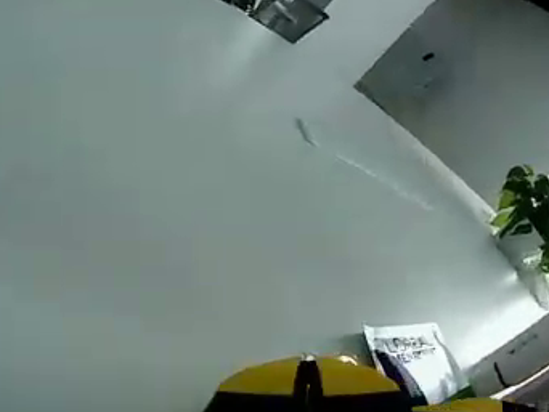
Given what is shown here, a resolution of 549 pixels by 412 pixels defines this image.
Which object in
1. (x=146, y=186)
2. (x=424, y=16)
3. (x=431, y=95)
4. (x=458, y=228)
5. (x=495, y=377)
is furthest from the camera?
(x=424, y=16)

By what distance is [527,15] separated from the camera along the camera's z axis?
220.7 centimetres

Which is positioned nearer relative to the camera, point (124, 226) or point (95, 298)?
point (95, 298)

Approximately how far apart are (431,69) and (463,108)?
607mm

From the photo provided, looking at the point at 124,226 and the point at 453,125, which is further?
the point at 453,125

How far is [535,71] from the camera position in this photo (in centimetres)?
211.0

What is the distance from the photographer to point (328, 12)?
7.823 feet

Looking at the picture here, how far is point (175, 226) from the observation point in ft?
0.54

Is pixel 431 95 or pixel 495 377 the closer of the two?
pixel 495 377

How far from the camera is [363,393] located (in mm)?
77

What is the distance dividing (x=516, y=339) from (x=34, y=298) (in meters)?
0.31

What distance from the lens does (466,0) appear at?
9.102 ft

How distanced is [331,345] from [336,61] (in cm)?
293.3

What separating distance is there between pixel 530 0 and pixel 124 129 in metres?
3.85

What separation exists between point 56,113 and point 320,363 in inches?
7.12

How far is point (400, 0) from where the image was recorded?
236.9 cm

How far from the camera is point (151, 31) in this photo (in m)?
0.32

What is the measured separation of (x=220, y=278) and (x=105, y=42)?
0.23 metres

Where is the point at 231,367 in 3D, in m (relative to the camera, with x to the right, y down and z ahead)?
(-0.018, 0.066, 0.127)

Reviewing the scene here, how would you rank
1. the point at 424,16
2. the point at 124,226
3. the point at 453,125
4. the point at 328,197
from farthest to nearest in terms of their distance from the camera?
the point at 424,16 > the point at 453,125 > the point at 328,197 > the point at 124,226

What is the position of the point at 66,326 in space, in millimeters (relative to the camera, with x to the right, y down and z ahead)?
(-73, 41, 96)

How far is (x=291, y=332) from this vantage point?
16.0 centimetres

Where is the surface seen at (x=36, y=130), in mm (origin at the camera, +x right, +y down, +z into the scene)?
(-124, -38, 140)
